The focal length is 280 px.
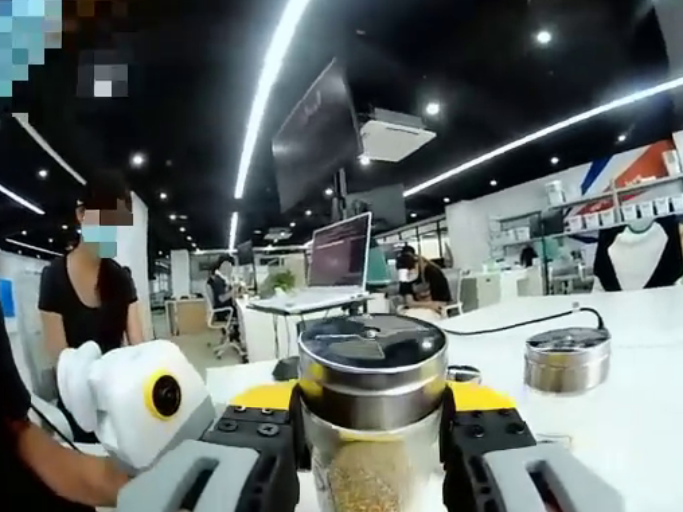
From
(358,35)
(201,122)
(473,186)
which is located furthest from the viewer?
(473,186)

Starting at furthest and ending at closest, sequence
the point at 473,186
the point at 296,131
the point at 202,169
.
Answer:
the point at 473,186 > the point at 202,169 > the point at 296,131

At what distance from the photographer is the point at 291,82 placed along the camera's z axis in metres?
2.656

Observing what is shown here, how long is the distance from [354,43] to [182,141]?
2645 mm

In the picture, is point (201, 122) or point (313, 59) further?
point (201, 122)

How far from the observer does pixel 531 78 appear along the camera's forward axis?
7.563 ft

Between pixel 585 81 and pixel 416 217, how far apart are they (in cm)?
449.4

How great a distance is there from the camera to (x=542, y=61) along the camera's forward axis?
6.449ft

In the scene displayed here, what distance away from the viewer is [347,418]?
80 millimetres

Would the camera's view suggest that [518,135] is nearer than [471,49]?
No

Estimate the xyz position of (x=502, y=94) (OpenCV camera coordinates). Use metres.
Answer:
(1.958, -2.055, 2.723)

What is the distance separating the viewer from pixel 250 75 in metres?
2.402

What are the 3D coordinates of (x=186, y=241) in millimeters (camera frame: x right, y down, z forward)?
(-3610, -336, 5878)

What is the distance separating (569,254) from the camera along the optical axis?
3767 millimetres

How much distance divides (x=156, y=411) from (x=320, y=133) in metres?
0.860

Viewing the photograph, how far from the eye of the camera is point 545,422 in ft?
0.329

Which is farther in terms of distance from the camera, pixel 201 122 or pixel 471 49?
pixel 201 122

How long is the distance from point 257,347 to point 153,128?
10.122 ft

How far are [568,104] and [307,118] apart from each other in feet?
13.062

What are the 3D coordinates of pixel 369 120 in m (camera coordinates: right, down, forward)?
(0.272, -1.480, 2.836)

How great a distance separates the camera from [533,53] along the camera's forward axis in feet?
6.210

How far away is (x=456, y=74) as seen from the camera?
2.512 m

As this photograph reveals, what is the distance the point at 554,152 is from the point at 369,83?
150.69 inches
